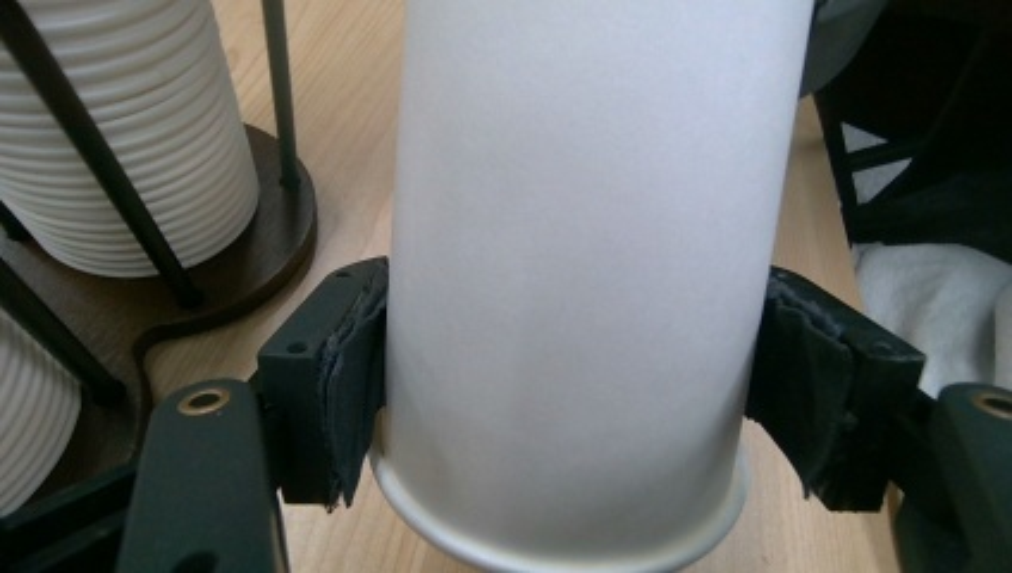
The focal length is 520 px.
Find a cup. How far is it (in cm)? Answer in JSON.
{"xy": [585, 261], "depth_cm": 6.5}
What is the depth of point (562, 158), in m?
0.063
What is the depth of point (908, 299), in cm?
26.8
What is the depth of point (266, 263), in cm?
19.3
